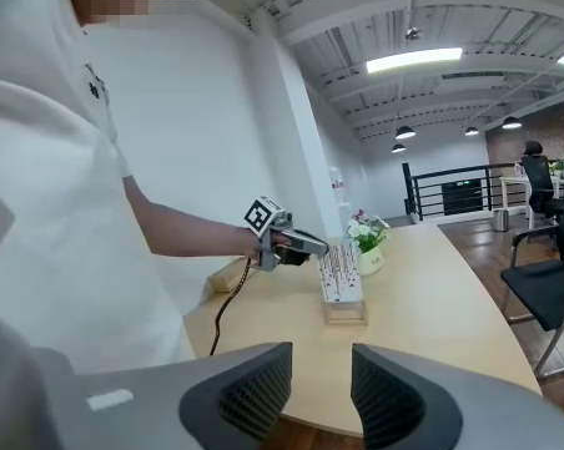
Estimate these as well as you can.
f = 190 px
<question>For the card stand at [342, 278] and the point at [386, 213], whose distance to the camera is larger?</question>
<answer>It would be the point at [386, 213].</answer>
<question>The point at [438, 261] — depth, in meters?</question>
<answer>Close to 0.462 meters.</answer>
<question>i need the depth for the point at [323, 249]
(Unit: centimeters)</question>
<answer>37.9 centimeters or so.</answer>
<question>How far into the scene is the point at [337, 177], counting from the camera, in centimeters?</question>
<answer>About 216.5 centimeters from the camera.</answer>
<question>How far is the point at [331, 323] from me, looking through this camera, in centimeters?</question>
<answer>The point at [331, 323] sits about 38.2 centimeters away.</answer>
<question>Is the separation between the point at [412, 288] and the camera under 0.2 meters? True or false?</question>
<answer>False.</answer>
